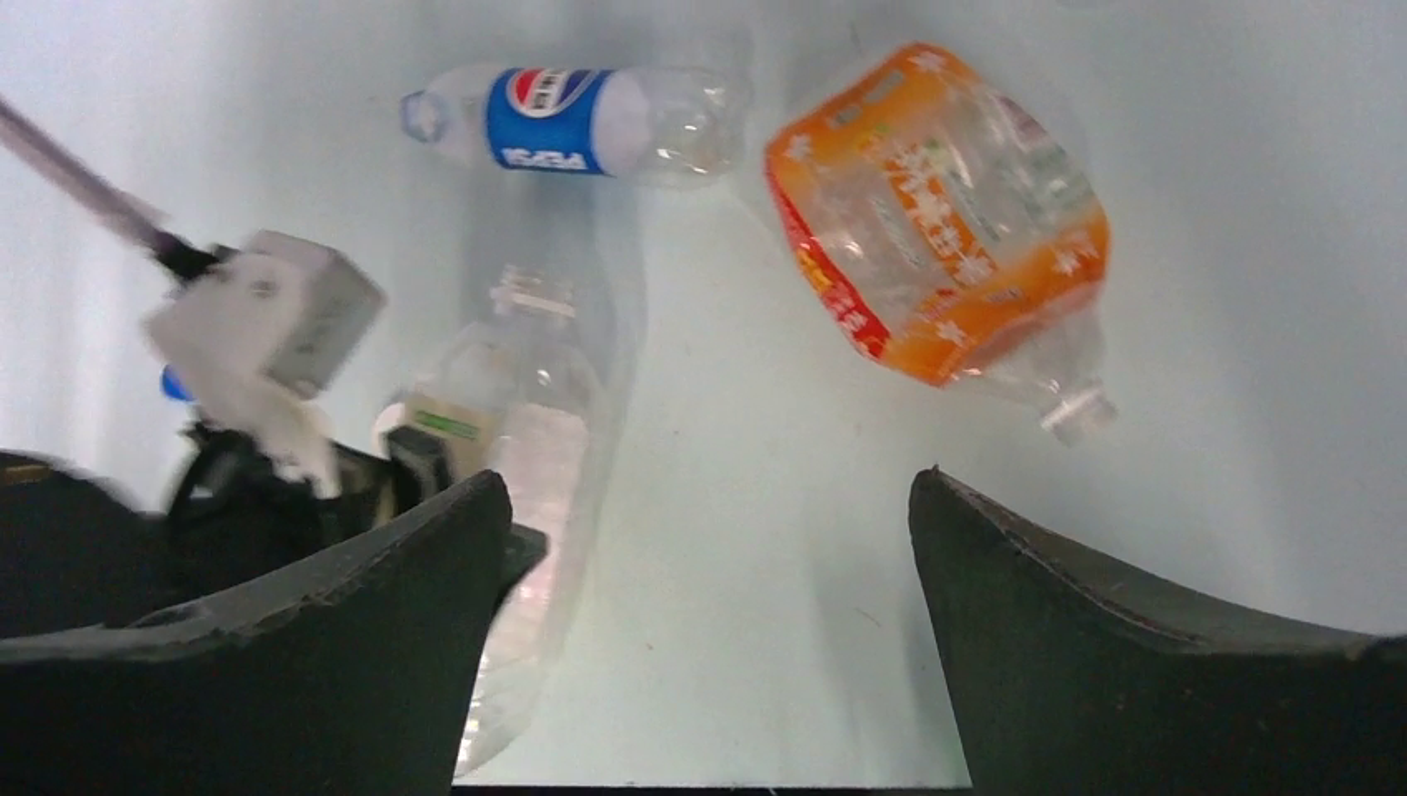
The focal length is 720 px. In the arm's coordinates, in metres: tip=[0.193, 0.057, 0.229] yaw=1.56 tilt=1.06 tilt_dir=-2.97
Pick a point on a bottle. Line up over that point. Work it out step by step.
Bottle: pixel (642, 123)
Going straight down, the gripper lands at: (854, 495)
Gap right in the image ≈ -0.095 m
Gap up in the image ≈ 0.193 m
Image right, in the arm's axes = (cos(yaw), sin(yaw)) = (cos(1.56), sin(1.56)) = (0.011, 1.000)
Image up, in the arm's axes = (-sin(yaw), cos(yaw)) = (-1.000, 0.011)
Move = gap right × image right + gap up × image up = -0.095 × (0.011, 1.000) + 0.193 × (-1.000, 0.011) = (-0.194, -0.093) m
Goal = tip + move = (0.193, 0.057) + (-0.194, -0.093) = (-0.001, -0.036) m
Distance to move = √((-0.194)² + (-0.093)²) = 0.215 m
Lined up before the move (within 0.02 m)? 0.215 ≥ 0.02, so no
